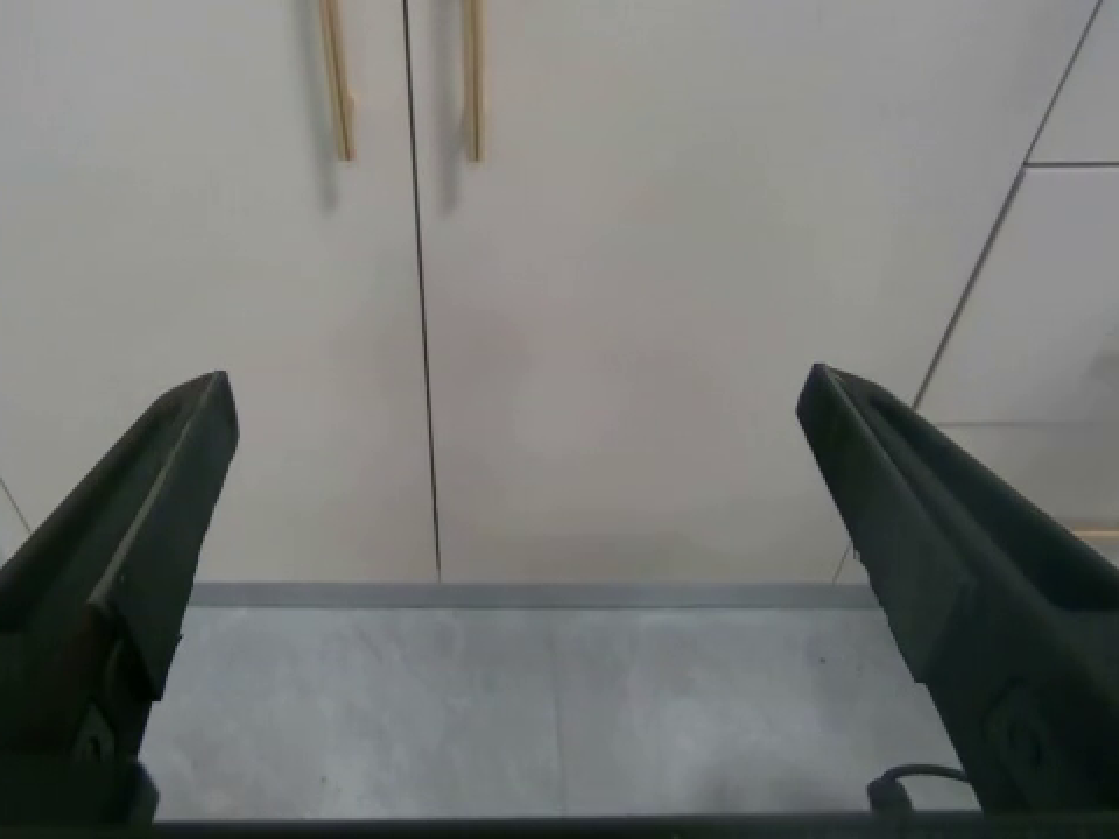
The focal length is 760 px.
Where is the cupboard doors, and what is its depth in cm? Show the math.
Position in the image: (656, 280)
Opposite edges: (427, 290), (961, 290)
Span in the image = 961 − 427 = 534 px
Real span ≈ 40.3 cm
Depth = focal length × real span ÷ span in the image = 760 × 40.3 ÷ 534 = 57.4 cm
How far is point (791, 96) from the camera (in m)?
0.475
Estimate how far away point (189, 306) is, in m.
0.574
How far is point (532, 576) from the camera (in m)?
0.780
